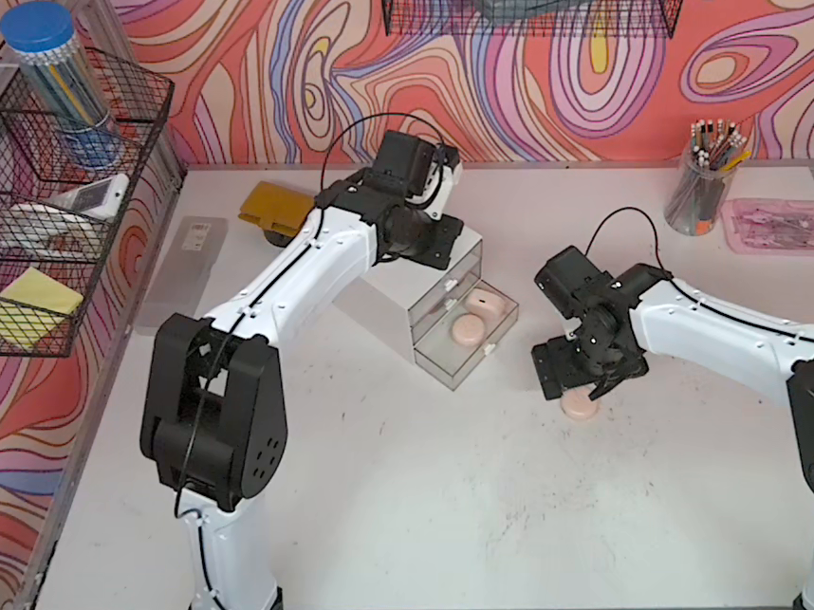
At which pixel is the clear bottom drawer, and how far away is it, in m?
(453, 329), 0.997 m
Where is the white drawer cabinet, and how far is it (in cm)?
(397, 293), 88.2 cm
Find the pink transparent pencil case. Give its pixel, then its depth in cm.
(751, 226), 113.9 cm
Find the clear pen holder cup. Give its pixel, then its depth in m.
(703, 178), 1.055 m
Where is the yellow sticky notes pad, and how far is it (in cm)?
(35, 307), 64.1 cm
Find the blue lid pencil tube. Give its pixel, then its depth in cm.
(42, 36), 70.9 cm
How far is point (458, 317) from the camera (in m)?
1.009
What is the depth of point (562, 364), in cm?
83.2
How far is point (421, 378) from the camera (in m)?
0.966
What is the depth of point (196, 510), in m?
0.538
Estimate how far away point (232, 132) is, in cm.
120.6
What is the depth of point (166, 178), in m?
1.233
